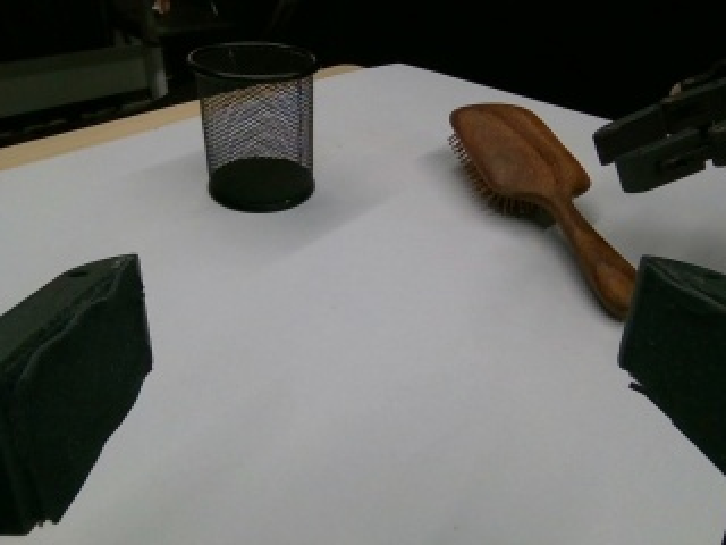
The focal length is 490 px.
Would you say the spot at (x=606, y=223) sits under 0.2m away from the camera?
no

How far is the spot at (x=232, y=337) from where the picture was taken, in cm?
approx. 25.9cm

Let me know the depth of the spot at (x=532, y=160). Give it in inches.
approx. 14.5in

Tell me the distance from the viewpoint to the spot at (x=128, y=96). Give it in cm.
approx. 172.0cm

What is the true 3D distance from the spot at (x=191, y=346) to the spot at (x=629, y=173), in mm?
approx. 256mm

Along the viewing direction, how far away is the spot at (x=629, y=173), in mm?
approx. 277mm

